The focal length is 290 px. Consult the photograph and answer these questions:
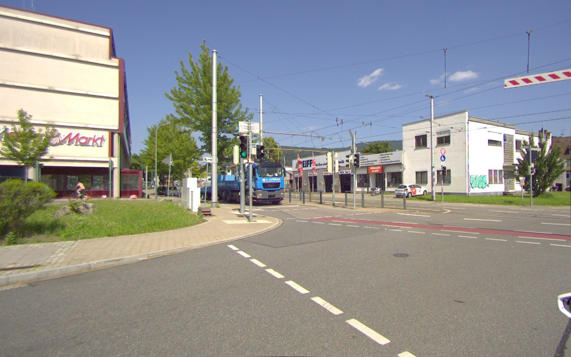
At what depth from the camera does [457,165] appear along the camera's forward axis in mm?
31731

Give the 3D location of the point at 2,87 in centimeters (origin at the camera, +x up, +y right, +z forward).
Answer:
(893, -2831, 2906)

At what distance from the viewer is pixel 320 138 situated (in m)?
22.1

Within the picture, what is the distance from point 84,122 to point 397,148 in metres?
37.2

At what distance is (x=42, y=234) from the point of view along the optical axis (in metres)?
6.98

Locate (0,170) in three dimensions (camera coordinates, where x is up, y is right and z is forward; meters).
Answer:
(1.06, -32.31, 32.91)

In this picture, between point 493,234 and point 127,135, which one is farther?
point 127,135

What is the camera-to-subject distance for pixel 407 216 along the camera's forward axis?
13334 millimetres

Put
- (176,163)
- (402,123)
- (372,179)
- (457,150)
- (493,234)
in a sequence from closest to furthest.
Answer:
(493,234) → (457,150) → (176,163) → (402,123) → (372,179)

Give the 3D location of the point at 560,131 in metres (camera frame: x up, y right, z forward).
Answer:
(12.05, 70.12, 75.38)

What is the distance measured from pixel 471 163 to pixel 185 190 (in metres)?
30.6

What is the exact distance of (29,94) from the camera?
30.0m

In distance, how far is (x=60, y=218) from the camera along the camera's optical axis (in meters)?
8.20

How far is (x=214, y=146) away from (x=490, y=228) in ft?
46.7

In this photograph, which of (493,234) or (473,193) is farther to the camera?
(473,193)

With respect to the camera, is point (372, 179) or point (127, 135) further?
point (127, 135)

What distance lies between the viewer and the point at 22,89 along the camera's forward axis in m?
29.7

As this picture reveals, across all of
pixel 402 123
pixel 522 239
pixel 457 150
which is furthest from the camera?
pixel 402 123

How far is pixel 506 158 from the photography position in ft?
117

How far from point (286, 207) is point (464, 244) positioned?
11.7 m

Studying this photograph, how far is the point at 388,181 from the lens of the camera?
41.1 meters

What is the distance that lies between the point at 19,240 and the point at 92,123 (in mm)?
31344

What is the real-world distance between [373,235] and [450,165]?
1132 inches
